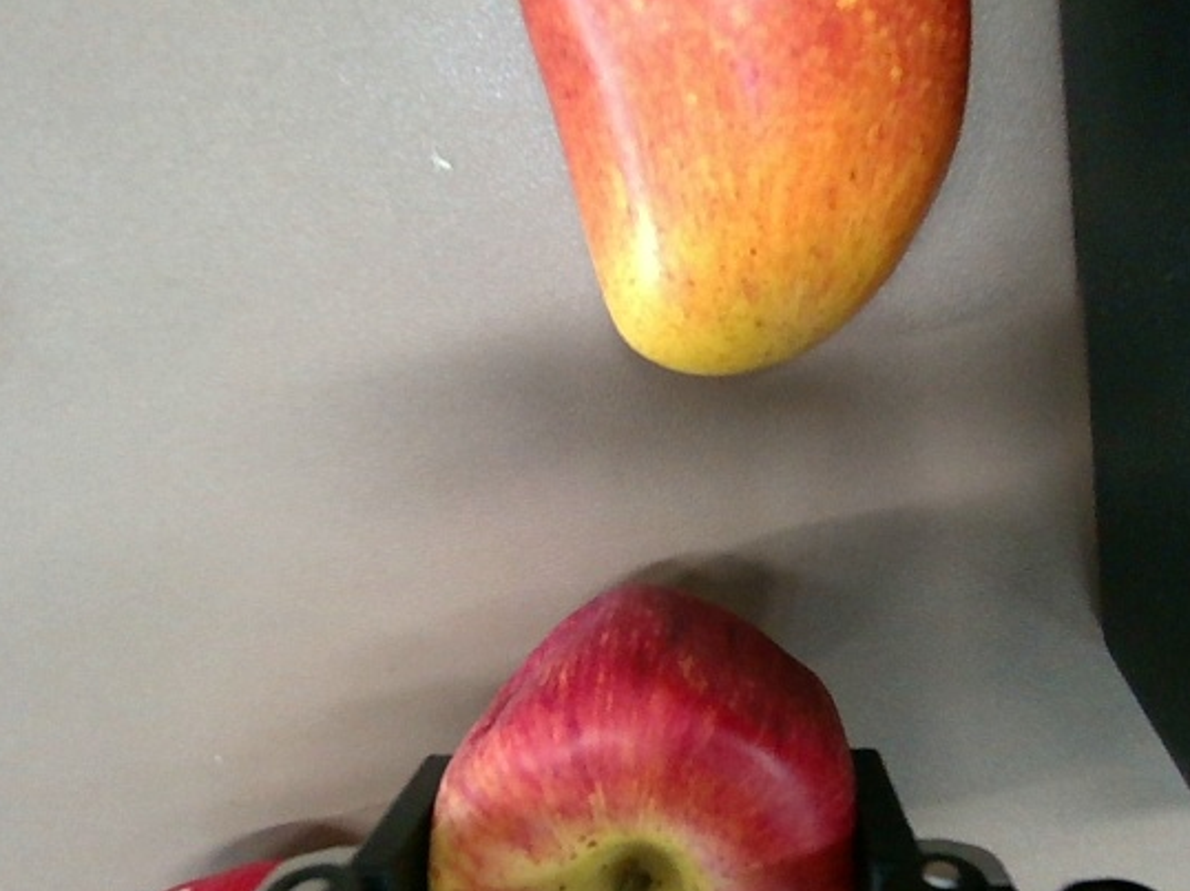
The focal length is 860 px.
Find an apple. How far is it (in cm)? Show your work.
Position in the image: (644, 819)
Endpoints: (443, 784), (852, 784)
Size in the image = 852 - 443 = 409 px
Physical size ≈ 6.3 cm
Distance from the camera = focal length * physical size / size in the image = 860 * 6.3 / 409 = 13.2 cm
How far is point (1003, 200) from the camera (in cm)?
15.7
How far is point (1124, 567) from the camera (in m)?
0.162
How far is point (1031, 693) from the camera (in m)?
0.188
